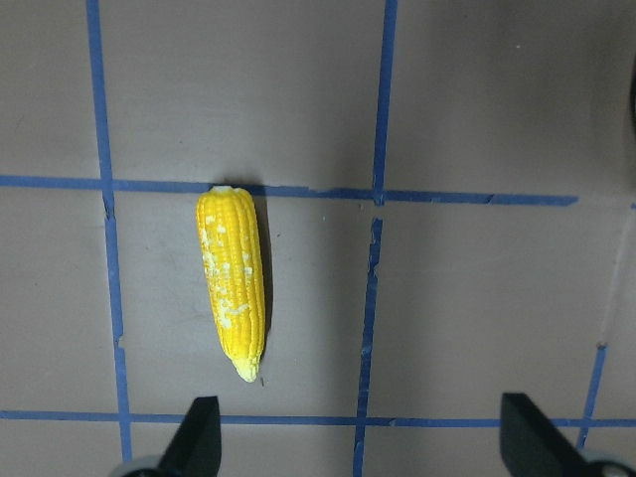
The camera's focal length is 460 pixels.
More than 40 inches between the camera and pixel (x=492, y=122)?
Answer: No
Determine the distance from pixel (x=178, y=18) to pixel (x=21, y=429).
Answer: ~43.1 centimetres
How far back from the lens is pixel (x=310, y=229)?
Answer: ~42.5 centimetres
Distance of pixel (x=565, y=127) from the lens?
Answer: ~40.8 centimetres
